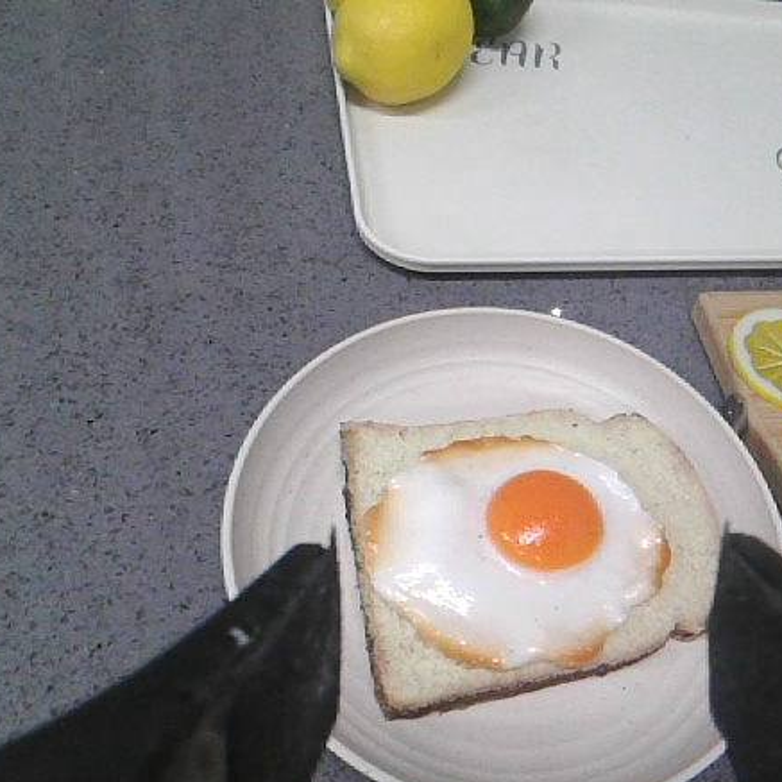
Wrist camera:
the fried egg distance to camera - 300 millimetres.
the round white plate located at (595, 747) distance from viewpoint - 284 millimetres.
true width of the bread - 133 millimetres.
the fried egg est. width - 89 millimetres.
